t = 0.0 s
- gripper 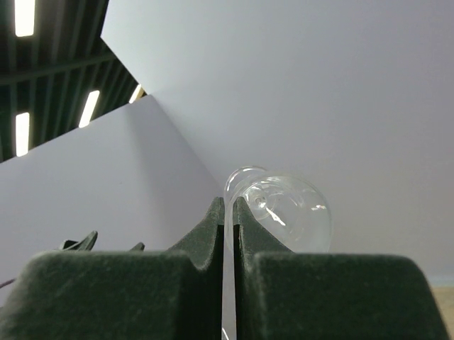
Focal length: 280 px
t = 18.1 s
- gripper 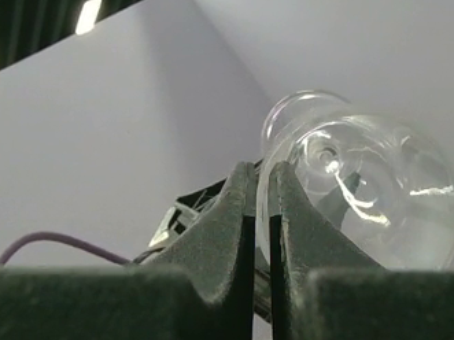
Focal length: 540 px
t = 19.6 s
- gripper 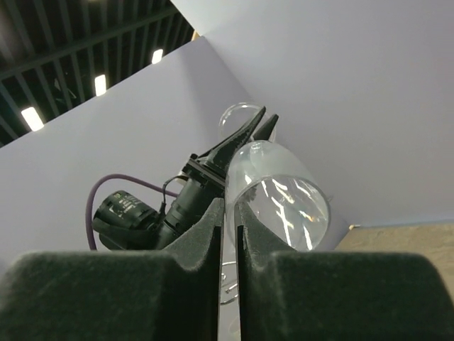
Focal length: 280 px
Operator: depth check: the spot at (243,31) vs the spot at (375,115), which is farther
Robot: The spot at (243,31)
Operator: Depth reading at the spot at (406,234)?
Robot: 30.9 inches
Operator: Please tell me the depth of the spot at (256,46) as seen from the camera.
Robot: 35.0 inches
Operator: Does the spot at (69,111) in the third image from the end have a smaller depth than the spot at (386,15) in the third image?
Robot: No
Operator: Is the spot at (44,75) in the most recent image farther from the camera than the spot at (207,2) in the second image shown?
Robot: Yes
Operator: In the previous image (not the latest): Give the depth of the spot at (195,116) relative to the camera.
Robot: 41.3 inches
